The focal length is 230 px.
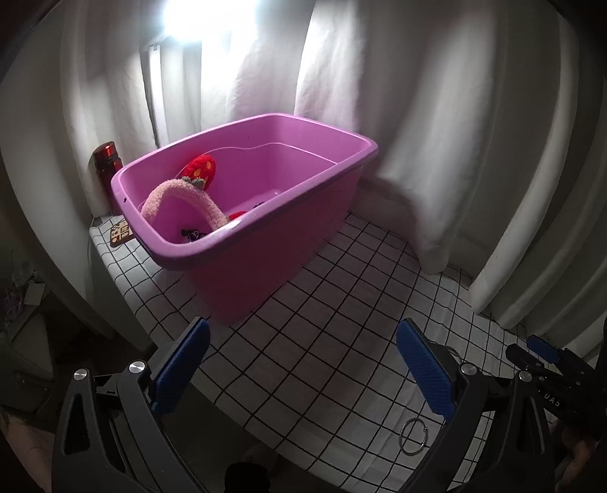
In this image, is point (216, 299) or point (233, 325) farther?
point (233, 325)

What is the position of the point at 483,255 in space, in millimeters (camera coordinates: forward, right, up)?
(376, 368, -4)

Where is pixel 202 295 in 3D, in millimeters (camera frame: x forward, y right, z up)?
(234, -110, -46)

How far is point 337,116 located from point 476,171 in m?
0.259

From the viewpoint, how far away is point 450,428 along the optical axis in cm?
4.0

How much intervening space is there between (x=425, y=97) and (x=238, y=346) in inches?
19.79

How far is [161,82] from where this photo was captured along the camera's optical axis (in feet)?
1.213

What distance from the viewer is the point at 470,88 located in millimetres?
192

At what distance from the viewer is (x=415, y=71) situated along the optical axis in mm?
276

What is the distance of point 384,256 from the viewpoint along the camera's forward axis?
1.415 feet

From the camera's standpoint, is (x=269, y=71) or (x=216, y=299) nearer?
(x=216, y=299)

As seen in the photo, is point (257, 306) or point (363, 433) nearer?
point (363, 433)

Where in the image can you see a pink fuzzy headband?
[182,201]

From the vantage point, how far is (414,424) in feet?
0.739

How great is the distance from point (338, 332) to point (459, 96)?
15.46 inches

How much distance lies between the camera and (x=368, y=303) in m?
0.358

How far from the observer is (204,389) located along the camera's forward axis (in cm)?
24.0

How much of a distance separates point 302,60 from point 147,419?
493mm
